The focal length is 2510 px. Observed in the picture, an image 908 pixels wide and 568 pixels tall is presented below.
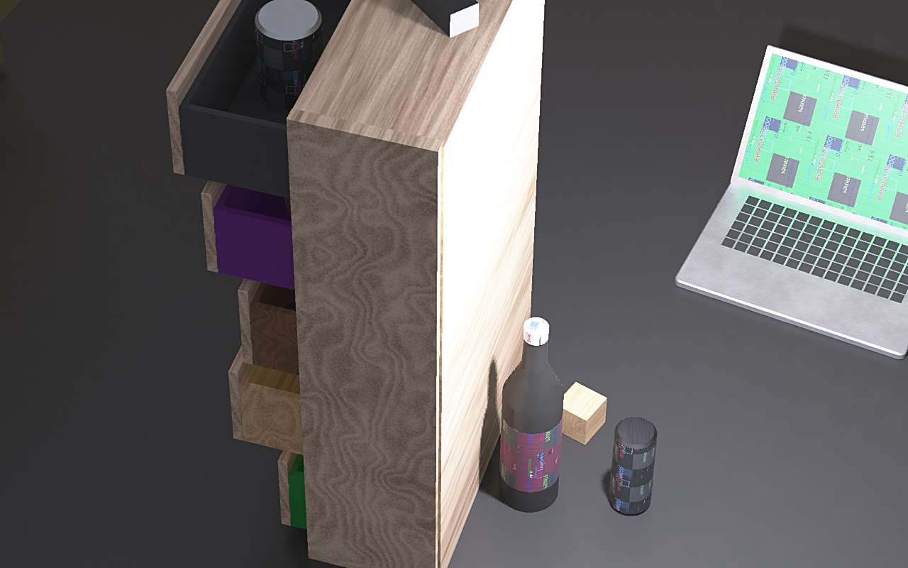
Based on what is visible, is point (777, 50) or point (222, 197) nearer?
point (222, 197)

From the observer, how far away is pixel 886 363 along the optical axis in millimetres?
3372

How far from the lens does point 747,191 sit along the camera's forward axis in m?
3.591

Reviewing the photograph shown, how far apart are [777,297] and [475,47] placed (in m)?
0.895

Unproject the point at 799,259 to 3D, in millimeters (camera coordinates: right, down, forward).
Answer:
(481, -34, 3492)

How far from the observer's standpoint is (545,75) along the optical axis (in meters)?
3.784

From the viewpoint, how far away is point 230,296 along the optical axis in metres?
3.449

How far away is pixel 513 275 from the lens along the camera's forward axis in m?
3.119

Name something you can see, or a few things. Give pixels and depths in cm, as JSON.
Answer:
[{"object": "bottle", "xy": [531, 426], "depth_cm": 306.7}, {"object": "cube", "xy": [582, 412], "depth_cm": 323.9}]

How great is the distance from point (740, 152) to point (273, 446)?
0.919 meters

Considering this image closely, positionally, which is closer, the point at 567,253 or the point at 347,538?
the point at 347,538

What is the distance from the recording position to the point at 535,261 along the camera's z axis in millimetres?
3503

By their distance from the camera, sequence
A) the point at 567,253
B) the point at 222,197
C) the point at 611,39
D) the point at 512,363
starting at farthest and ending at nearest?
the point at 611,39 → the point at 567,253 → the point at 512,363 → the point at 222,197

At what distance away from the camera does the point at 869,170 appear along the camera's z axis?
3528 millimetres

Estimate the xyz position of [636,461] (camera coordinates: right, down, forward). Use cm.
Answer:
(22.6, 22.0, 310.5)

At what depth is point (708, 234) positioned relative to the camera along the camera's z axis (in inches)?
138.86

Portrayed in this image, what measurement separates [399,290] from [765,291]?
86.0 cm

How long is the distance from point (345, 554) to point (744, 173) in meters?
0.888
